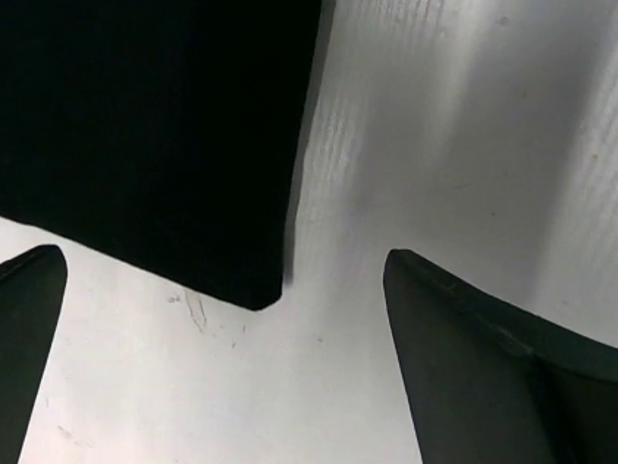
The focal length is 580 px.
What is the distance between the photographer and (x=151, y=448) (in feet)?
0.766

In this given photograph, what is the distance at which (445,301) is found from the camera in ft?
0.356

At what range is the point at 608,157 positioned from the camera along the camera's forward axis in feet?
0.454

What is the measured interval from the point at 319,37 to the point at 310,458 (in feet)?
0.468

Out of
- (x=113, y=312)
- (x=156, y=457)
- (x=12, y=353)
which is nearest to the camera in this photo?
(x=12, y=353)

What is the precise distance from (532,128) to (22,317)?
123 millimetres

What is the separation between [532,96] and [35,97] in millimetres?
140

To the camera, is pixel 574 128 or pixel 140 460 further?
pixel 140 460

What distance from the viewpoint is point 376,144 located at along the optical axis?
0.154m

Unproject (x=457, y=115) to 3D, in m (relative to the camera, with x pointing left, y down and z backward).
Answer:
(-0.036, -0.029, -0.144)

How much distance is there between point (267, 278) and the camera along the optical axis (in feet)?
0.588

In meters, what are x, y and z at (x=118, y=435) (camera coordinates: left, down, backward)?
(0.080, 0.085, -0.238)

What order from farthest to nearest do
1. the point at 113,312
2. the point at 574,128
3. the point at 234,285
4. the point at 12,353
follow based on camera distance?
the point at 113,312 → the point at 234,285 → the point at 574,128 → the point at 12,353

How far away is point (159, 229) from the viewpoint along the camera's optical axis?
0.177 m

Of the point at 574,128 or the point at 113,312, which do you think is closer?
the point at 574,128

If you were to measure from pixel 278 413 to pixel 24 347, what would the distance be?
10.5 cm

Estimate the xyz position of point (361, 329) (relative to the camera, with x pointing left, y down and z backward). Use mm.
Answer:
(-15, 29, -179)

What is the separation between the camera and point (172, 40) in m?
0.151

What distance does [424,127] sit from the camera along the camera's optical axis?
5.83 inches

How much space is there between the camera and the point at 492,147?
0.476ft

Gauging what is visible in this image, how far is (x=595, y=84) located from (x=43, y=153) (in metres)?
0.155

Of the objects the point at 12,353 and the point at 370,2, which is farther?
the point at 370,2

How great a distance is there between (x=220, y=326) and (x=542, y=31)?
0.426 feet
